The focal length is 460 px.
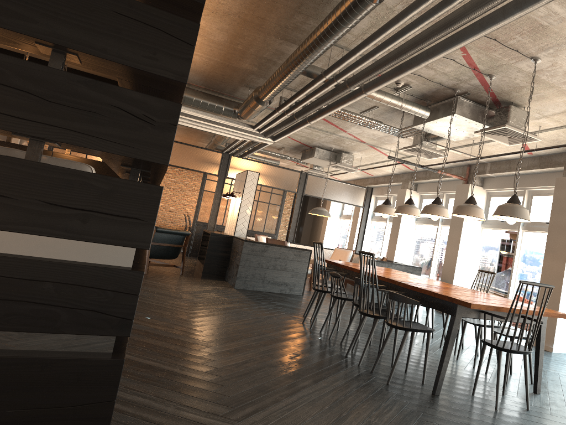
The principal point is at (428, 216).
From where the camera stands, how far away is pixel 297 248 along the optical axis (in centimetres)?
819

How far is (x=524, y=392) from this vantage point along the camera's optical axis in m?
4.29

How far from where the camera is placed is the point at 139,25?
2012 mm

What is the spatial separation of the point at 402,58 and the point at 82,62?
2361 millimetres

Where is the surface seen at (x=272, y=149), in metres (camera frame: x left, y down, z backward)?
(4.04, -1.76, -11.88)

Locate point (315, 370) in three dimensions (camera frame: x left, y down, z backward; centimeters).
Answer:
(93, 127, -382)

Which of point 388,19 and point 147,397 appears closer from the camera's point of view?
point 147,397

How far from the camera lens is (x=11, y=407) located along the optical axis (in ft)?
5.97

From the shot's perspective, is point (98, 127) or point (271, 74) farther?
point (271, 74)

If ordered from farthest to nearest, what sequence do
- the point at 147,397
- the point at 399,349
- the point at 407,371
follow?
the point at 407,371, the point at 399,349, the point at 147,397

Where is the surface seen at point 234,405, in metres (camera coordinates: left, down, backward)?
(1.18, 1.15, -2.80)

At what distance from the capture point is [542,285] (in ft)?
12.2

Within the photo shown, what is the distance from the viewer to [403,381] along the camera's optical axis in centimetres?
396

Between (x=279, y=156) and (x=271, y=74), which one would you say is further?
(x=279, y=156)

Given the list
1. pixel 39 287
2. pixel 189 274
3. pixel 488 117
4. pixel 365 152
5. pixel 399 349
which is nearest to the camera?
pixel 39 287

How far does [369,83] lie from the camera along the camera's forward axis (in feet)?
15.8

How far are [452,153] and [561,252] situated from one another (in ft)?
9.85

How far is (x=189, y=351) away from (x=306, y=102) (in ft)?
10.7

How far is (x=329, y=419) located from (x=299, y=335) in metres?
2.32

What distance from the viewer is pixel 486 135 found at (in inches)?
231

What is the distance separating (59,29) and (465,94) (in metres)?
4.23

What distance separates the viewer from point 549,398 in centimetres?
420

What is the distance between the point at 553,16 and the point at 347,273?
360cm
